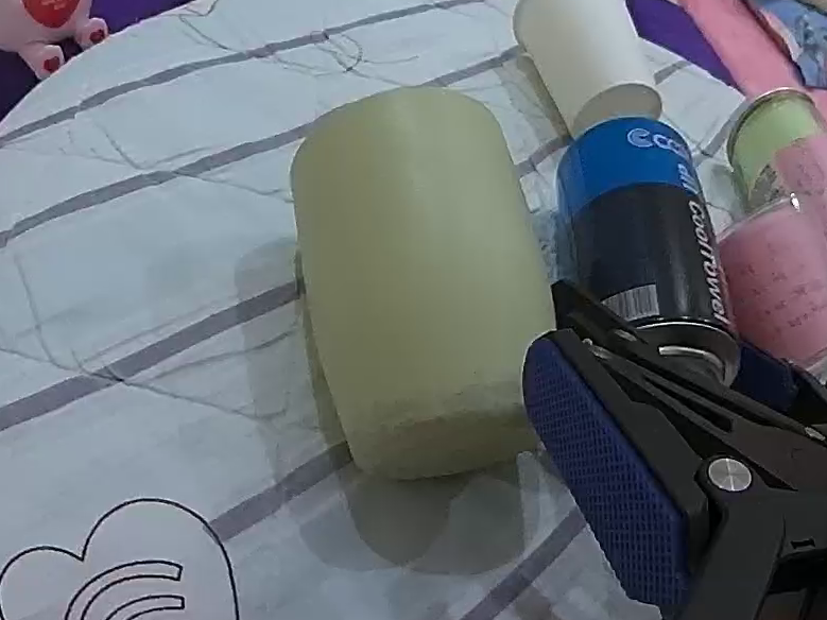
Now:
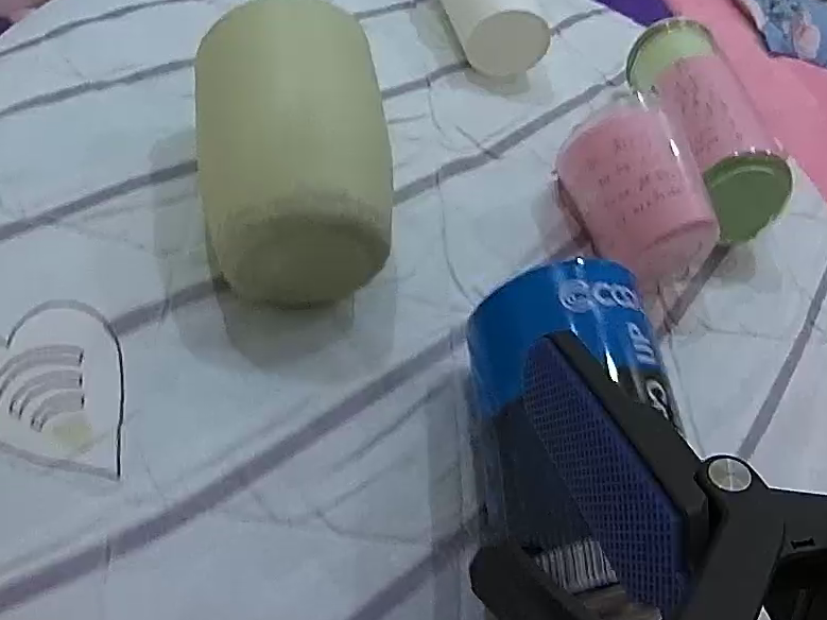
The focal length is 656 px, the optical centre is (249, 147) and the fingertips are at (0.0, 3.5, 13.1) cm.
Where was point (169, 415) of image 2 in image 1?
out of view
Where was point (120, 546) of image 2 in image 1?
out of view
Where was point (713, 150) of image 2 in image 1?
out of view
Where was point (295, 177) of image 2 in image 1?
[447, 336]
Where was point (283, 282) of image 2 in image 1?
[424, 458]
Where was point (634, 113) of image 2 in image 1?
[781, 212]
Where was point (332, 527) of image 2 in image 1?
out of view
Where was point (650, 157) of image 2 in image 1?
[805, 266]
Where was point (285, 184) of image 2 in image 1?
[434, 345]
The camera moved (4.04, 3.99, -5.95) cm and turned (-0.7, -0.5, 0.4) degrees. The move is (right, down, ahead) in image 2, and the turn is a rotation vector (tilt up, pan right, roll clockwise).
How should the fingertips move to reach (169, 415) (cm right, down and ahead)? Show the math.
Match in image 1: out of view, so can't triangulate
Estimated depth ≈ 19.7 cm
Right of the camera ≈ -2.6 cm
Down from the camera ≈ 8.6 cm
Offset = (right, down, depth) - fingertips = (-2.6, 8.6, 19.7) - (0.0, 3.5, 13.1) = (-2.6, 5.1, 6.6) cm
Between the fingers? no
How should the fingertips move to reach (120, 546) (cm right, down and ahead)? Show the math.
Match in image 1: out of view, so can't triangulate
Estimated depth ≈ 16.2 cm
Right of the camera ≈ -3.8 cm
Down from the camera ≈ 11.6 cm
Offset = (right, down, depth) - fingertips = (-3.8, 11.6, 16.2) - (0.0, 3.5, 13.1) = (-3.8, 8.1, 3.1) cm
Between the fingers? no
